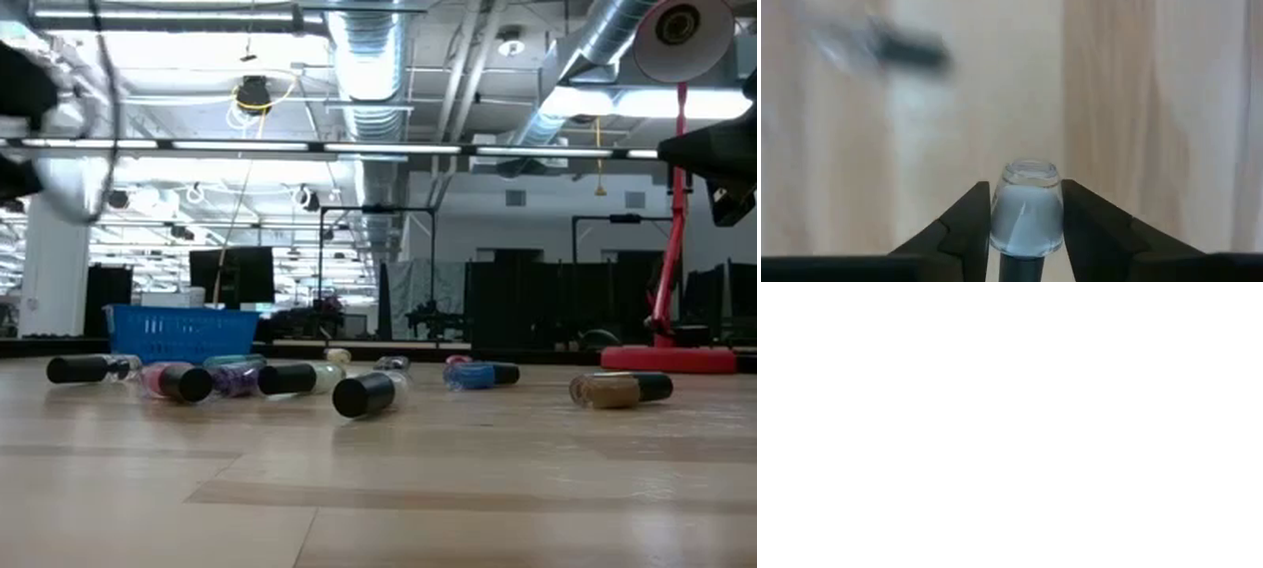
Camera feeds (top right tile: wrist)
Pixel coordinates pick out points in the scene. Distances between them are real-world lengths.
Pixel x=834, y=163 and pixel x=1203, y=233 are 0.207 m apart.
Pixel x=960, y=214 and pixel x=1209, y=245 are 0.157 m apart.
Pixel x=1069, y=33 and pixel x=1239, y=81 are 0.094 m apart.
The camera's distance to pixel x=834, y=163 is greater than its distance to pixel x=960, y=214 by 0.086 m.
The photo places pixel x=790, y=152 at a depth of 0.162 m.
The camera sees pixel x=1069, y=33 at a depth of 0.161 m.
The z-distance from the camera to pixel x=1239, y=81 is 0.163 m.
